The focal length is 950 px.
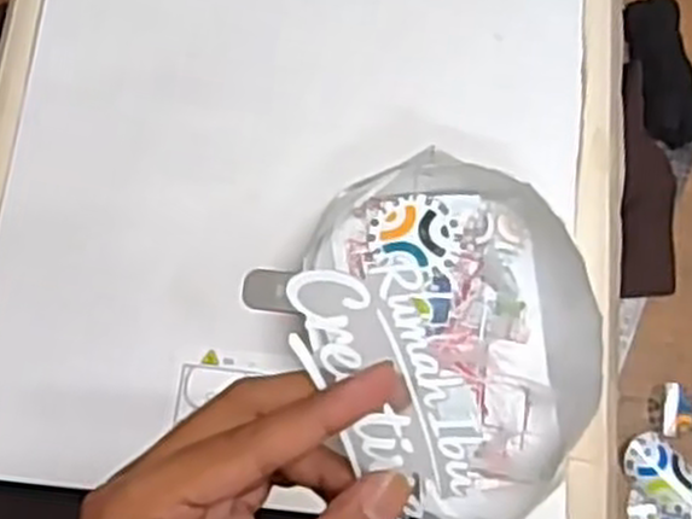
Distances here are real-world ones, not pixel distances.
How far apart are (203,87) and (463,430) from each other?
356mm

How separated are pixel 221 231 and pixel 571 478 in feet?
0.81

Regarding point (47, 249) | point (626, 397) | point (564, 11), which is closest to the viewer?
point (47, 249)

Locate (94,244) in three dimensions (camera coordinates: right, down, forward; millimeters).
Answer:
(-150, -9, 564)

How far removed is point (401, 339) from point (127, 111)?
0.34 m

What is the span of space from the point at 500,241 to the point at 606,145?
3.95 inches

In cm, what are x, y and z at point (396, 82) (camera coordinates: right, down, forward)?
(3.2, -11.3, 59.8)

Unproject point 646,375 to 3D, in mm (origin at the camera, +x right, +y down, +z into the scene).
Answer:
(230, 88, 740)

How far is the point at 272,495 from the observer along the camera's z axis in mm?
342

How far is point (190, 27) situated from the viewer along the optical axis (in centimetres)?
60.1

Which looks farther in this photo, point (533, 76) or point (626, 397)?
point (626, 397)

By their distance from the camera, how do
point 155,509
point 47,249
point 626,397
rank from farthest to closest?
point 626,397, point 47,249, point 155,509

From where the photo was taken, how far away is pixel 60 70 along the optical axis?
58.6 cm

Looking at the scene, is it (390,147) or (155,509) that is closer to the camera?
(155,509)

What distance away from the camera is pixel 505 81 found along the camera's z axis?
1.978 feet

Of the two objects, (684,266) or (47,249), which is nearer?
(47,249)

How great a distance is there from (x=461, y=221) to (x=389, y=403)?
27.9cm

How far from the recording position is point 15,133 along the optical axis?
578 mm

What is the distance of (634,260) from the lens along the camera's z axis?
0.75m

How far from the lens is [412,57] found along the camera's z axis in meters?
0.60

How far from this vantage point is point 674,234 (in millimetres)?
762

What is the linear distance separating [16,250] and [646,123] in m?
0.50

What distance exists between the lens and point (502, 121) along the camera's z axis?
0.59 meters
